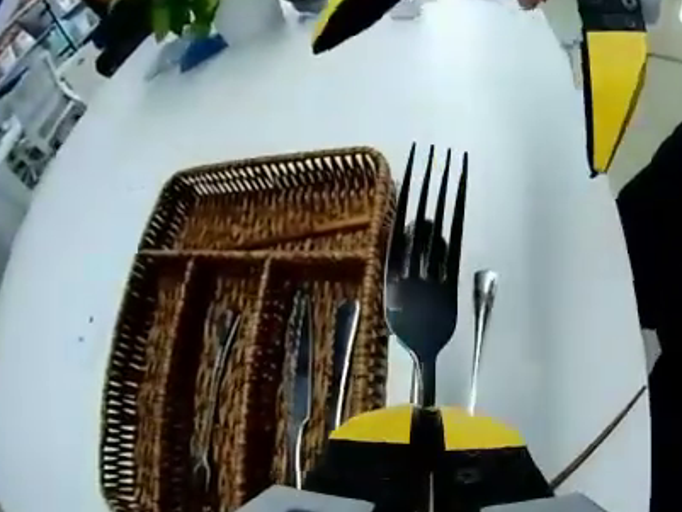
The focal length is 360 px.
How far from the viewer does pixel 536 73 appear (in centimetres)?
34.4

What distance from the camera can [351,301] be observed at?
0.909 ft

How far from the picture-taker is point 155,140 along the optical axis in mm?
521

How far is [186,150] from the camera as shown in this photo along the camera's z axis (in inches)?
18.42

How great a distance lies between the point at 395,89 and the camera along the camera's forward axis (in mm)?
394

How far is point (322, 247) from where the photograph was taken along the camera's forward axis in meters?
0.31

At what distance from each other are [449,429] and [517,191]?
25.6 cm

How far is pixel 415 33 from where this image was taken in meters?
0.45

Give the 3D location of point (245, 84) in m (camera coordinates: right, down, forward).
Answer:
(-0.163, -0.261, 0.507)

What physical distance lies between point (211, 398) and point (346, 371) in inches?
4.90

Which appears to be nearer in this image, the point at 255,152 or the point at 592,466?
the point at 592,466

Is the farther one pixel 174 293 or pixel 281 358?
pixel 174 293

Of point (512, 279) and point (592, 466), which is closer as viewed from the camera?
point (592, 466)

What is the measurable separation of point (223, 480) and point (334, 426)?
114mm

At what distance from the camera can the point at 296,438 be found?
0.24 m

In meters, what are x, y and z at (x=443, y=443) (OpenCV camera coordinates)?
(0.023, 0.049, 0.081)

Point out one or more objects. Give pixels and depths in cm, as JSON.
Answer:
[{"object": "wicker cutlery basket", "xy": [147, 301], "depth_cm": 33.6}, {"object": "white table", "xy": [529, 131], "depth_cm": 30.8}, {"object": "metal fork", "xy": [426, 276], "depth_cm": 13.3}, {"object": "spoon", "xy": [478, 332], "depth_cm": 24.2}]

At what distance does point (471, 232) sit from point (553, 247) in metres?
0.07
